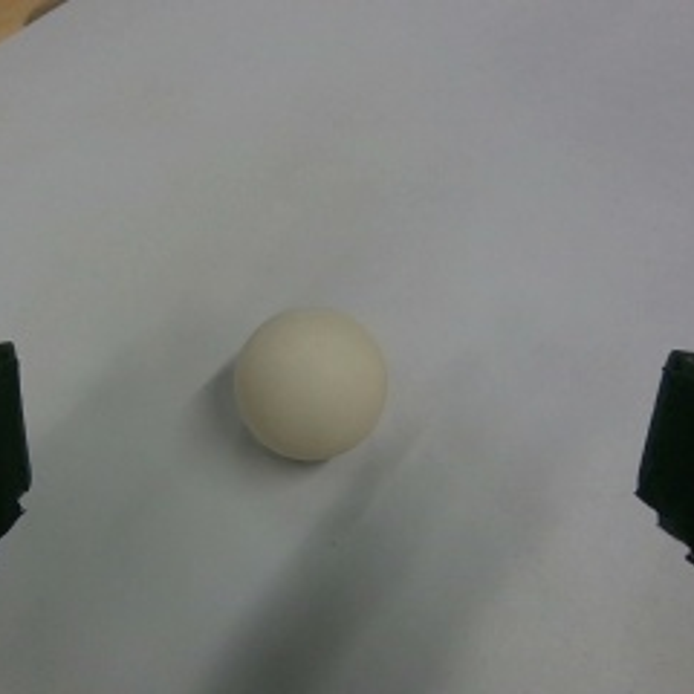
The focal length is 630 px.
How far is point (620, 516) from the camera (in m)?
0.169
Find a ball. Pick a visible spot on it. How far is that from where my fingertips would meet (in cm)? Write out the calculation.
Where the fingertips would meet: at (328, 389), depth ~ 11.4 cm
Ball: at (310, 386), depth ~ 15.1 cm
Ahead = object depth - fingertip depth = 15.1 - 11.4 = 3.7 cm
Right of the fingertips ~ -0.1 cm
Down from the fingertips ~ 0.2 cm
Total distance = sqrt(ahead**2 + right**2 + down**2) = sqrt(3.7**2 + (-0.1)**2 + 0.2**2) = 3.7 cm
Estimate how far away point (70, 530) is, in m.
0.168
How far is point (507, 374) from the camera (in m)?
0.190
